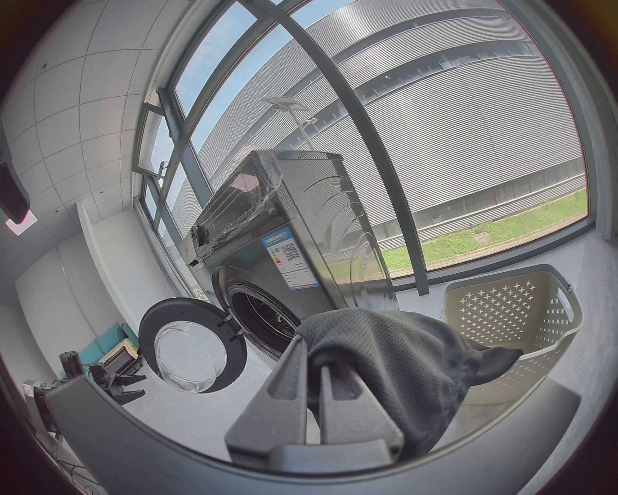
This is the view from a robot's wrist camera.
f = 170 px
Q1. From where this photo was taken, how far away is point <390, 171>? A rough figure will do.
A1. 0.67 meters

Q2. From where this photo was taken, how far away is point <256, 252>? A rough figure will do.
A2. 0.30 meters

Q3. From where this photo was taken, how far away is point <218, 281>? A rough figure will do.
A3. 0.50 meters

